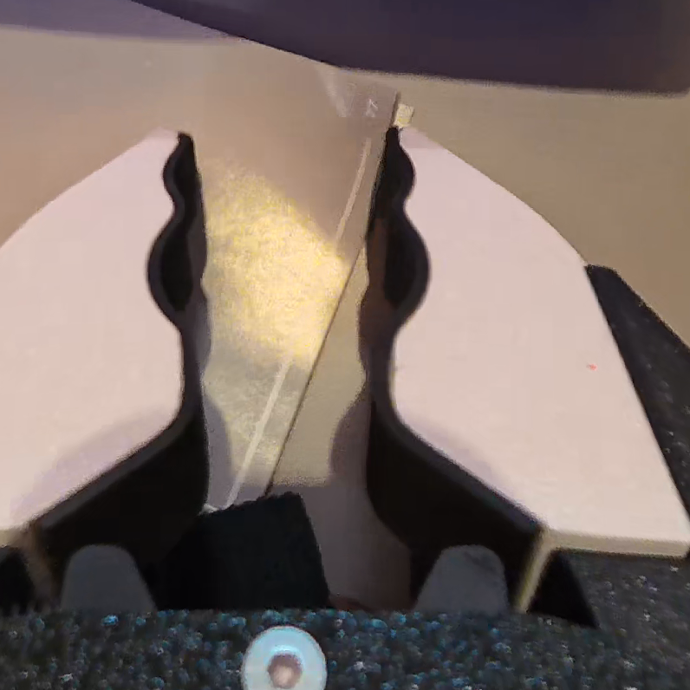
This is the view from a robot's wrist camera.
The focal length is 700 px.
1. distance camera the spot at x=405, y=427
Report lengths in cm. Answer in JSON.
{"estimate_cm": 7.5}
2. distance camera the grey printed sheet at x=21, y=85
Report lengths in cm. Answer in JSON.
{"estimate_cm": 14.5}
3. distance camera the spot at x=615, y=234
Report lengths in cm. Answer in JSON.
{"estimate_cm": 15.7}
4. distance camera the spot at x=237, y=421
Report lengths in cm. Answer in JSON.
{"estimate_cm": 14.5}
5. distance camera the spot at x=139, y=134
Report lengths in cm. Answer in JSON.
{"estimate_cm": 14.6}
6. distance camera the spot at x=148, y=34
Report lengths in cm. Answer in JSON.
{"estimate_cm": 14.8}
